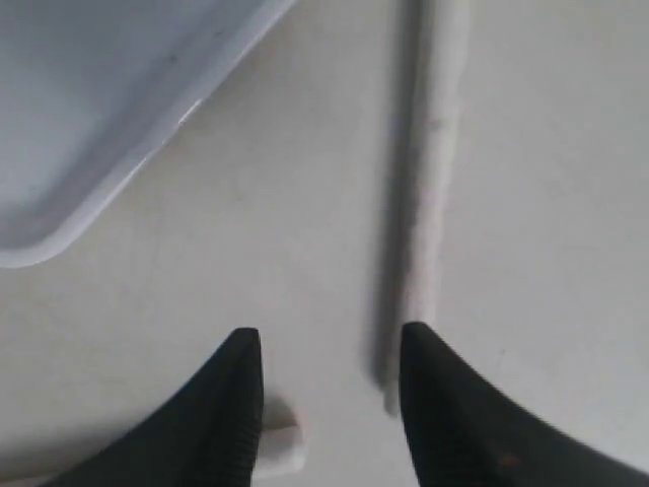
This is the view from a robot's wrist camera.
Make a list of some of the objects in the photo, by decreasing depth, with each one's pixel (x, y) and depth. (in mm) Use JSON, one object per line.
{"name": "white stick", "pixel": [282, 451], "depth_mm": 181}
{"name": "gray plastic tray", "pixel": [90, 90], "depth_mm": 170}
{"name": "white stick", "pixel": [442, 47], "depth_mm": 162}

